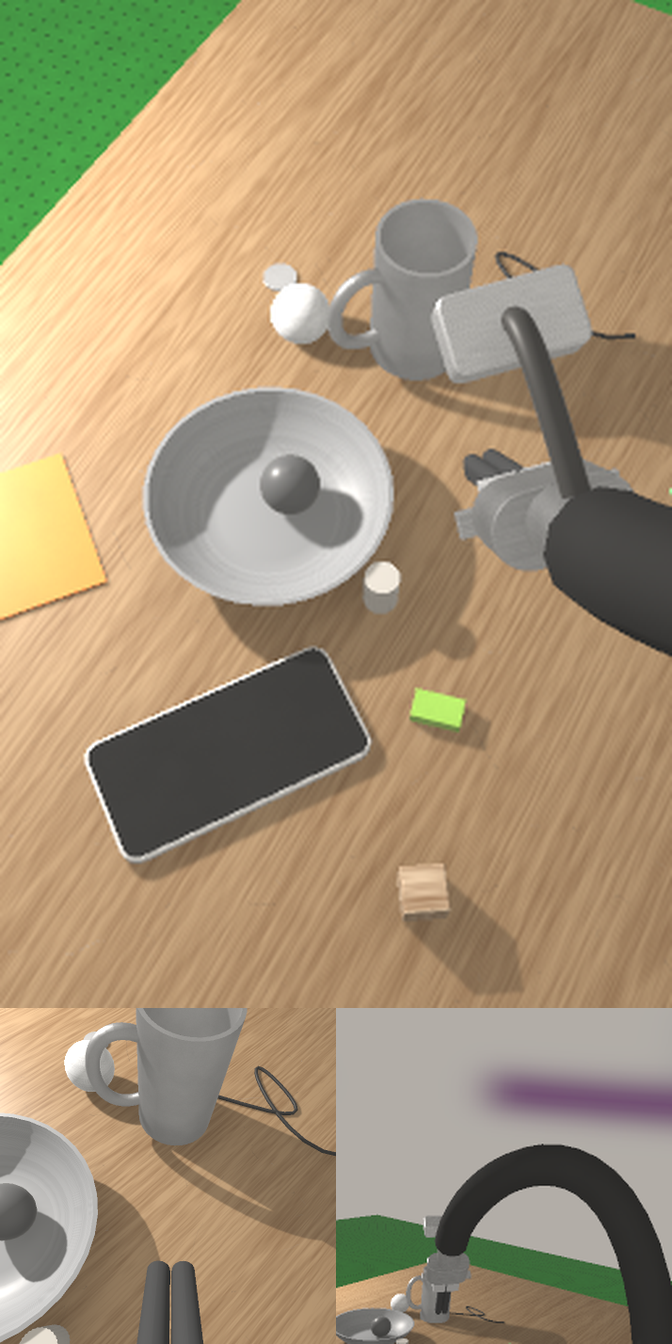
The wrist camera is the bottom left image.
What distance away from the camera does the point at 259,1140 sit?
0.278 metres

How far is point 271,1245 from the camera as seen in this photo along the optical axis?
23.8 cm

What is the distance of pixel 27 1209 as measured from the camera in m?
0.203

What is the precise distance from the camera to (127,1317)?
0.689 ft

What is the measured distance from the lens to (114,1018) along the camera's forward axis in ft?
1.072

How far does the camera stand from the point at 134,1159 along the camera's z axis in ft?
0.855

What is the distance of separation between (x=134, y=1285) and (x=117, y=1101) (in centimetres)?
14.4

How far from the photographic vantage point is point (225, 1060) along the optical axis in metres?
0.191

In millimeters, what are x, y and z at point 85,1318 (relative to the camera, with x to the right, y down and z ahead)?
(-58, 100, 208)

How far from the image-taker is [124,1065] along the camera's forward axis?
11.88 inches

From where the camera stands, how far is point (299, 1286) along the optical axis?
22.7cm

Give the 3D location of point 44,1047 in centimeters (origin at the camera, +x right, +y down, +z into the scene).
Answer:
(-12.2, -12.8, 30.4)

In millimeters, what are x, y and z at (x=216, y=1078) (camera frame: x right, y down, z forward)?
(33, -65, 203)
